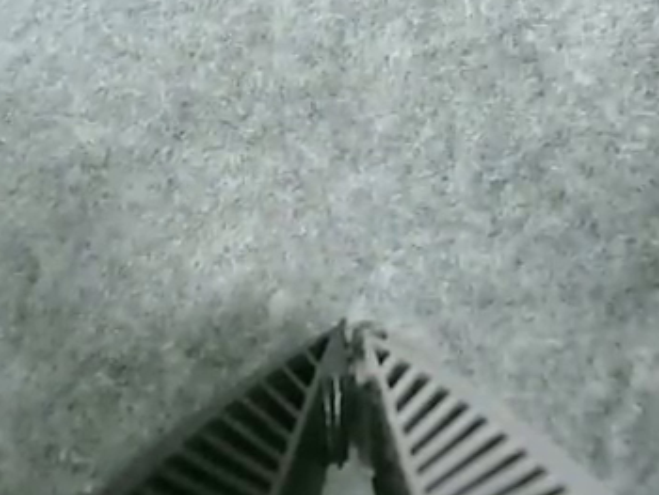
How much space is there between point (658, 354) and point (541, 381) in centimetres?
2.1

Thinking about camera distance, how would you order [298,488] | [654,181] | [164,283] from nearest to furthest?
[298,488]
[654,181]
[164,283]

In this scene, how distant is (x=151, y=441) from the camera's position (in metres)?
0.167

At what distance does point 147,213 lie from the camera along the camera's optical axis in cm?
18.6

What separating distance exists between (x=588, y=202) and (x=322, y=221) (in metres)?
0.053

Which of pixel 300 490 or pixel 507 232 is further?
pixel 507 232

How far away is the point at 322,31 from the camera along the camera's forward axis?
0.621ft

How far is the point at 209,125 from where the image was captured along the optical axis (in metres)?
0.189

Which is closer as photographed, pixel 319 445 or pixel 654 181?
pixel 319 445

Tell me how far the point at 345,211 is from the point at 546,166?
0.041m

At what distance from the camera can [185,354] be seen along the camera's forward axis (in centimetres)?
17.1

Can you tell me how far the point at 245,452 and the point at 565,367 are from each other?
69 mm

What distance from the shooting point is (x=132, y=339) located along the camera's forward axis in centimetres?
17.6

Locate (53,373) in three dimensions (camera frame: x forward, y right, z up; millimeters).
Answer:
(178, -55, -25)

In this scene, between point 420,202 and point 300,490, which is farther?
point 420,202

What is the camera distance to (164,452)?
0.327 feet

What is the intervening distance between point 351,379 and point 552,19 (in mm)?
94

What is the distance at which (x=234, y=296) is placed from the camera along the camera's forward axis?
0.173 meters

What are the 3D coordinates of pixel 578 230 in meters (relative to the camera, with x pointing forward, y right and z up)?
(0.156, 0.047, 0.003)

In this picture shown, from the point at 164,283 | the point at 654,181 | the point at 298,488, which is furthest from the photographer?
the point at 164,283

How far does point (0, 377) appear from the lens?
0.596 ft

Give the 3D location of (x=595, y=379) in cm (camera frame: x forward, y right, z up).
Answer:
(14.6, 4.6, -2.3)

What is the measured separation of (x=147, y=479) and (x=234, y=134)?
0.343 feet
